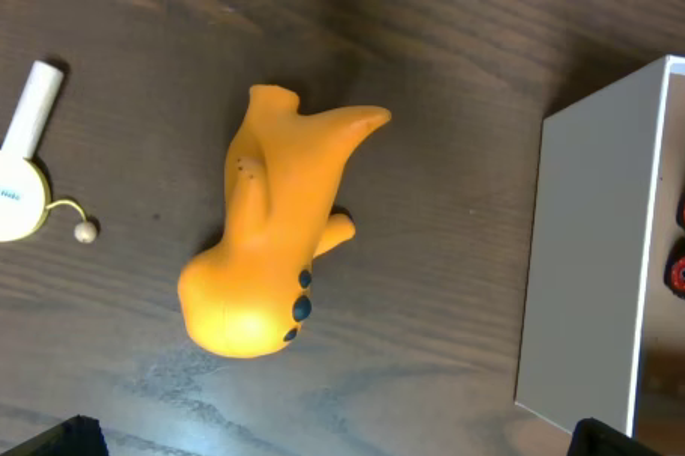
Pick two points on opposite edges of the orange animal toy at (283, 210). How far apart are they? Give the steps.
Actual size ~ 13.0 cm
Edges: (228, 356), (321, 113)
Apparent size = sqrt((321 - 228)**2 + (356 - 113)**2) = 260 px
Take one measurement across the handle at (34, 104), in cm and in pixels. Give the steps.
Actual size ~ 5.3 cm
Edges: (16, 154), (50, 64)
Apparent size = sqrt((50 - 16)**2 + (154 - 64)**2) = 96 px
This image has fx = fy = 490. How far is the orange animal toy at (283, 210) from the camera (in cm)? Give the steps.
Depth = focal length * actual size / apparent size = 490 * 13.0 / 260 = 24.5 cm
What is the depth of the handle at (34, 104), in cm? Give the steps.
Depth = focal length * actual size / apparent size = 490 * 5.3 / 96 = 27.1 cm
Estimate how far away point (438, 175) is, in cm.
31.0
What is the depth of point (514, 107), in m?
0.32
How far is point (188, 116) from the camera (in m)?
0.29
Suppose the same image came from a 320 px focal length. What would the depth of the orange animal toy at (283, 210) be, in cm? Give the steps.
Depth = focal length * actual size / apparent size = 320 * 13.0 / 260 = 16.0 cm
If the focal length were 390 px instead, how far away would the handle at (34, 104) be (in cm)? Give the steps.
Depth = focal length * actual size / apparent size = 390 * 5.3 / 96 = 21.5 cm
